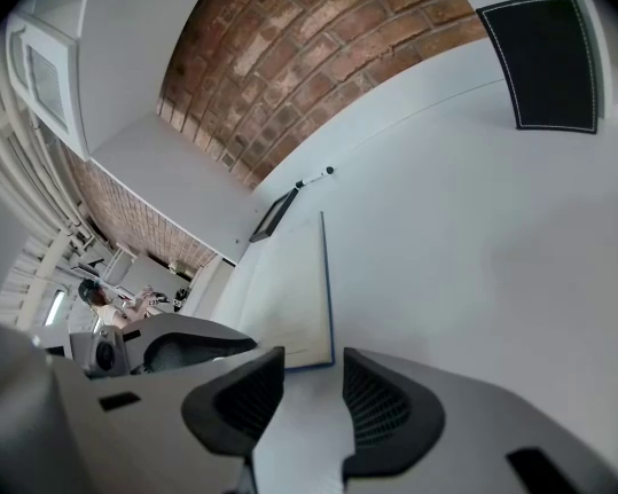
1. At what distance from the camera does point (326,368) appear?
4.3 inches
2. Distance from point (345,143) to point (326,368)?
16.3 inches
3. Check: point (345,143) nearer than 31 inches to camera? Write 1 for yes and 0 for no.
1
4. What's the camera-distance offset of point (221,177) beyond point (330,133)?
5.6 inches
5. From the camera's viewpoint, is point (374,130) closer in than point (231,283)? Write 1 for yes and 0 for no.
1
6. Depth to point (361,144), please.
13.3 inches
7. What's the 3D distance point (374,130) to point (221,177)?
17.4 inches
